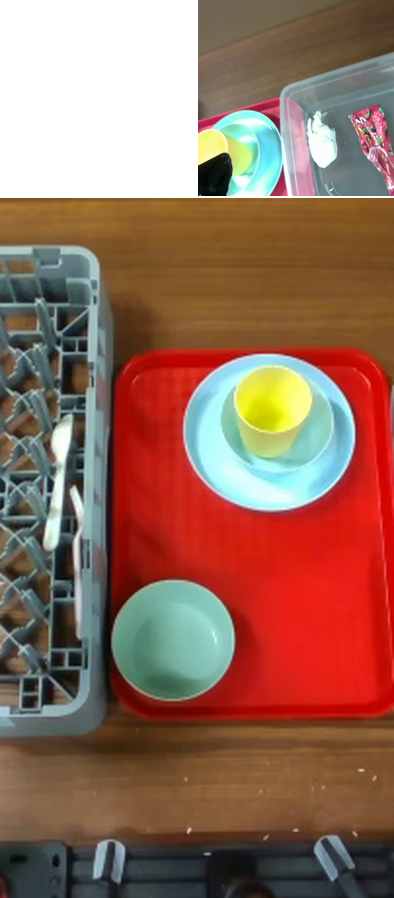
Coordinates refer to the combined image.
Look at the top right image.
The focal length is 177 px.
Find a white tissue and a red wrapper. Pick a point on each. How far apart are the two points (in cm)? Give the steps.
White tissue: pixel (322, 142), depth: about 27.6 cm
Red wrapper: pixel (379, 147), depth: about 27.1 cm
Difference across the image: about 8.7 cm
Depth difference = 27.6 - 27.1 = 0.5 cm
Distance = sqrt(difference across the image^2 + depth difference^2) = sqrt(8.7^2 + 0.5^2) = 8.7 cm
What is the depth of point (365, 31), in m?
0.387
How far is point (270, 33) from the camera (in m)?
0.462
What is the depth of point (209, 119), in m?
0.380
